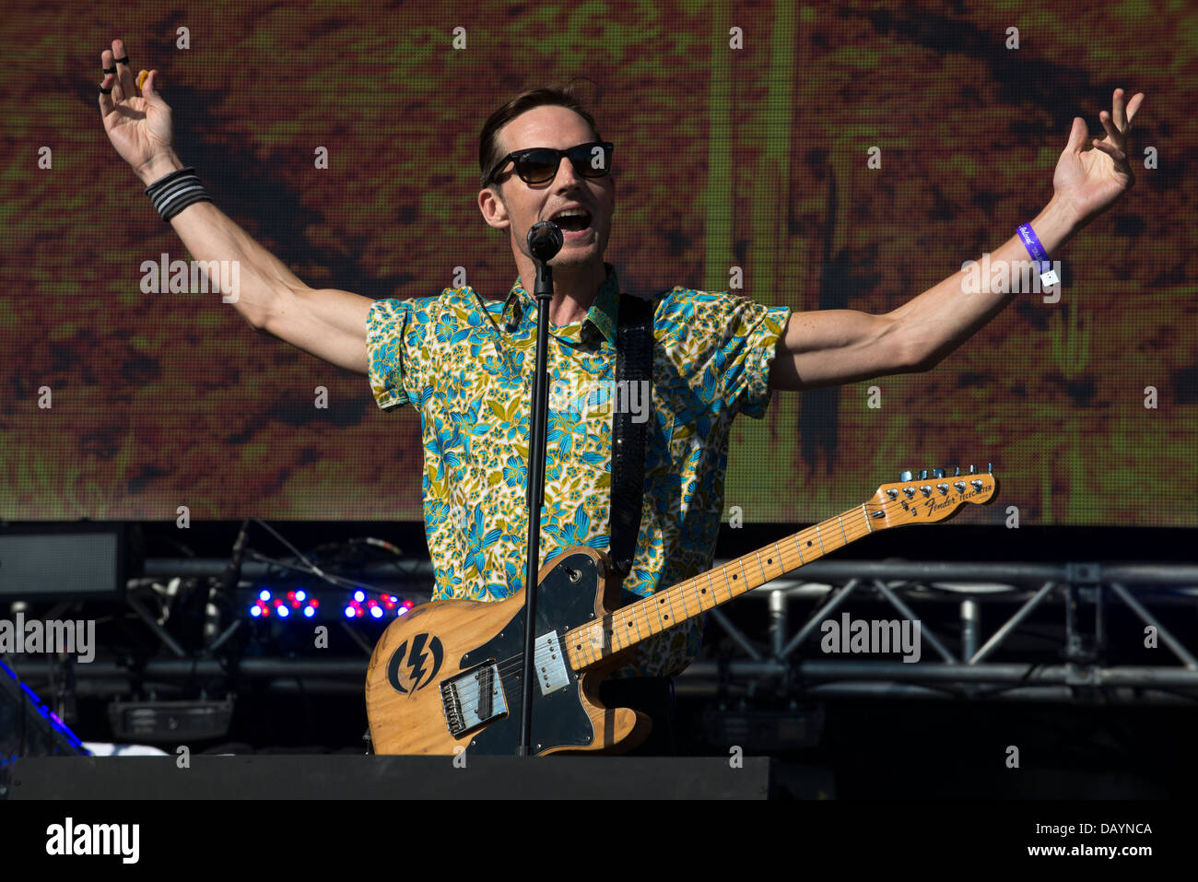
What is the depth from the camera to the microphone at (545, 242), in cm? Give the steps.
Edge pixels: (545, 221), (545, 262)
True size across the view: about 7.7 cm
Apparent size = 262 - 221 = 41 px
Focal length: about 1350 px
Depth = focal length * true size / apparent size = 1350 * 7.7 / 41 = 253.5 cm
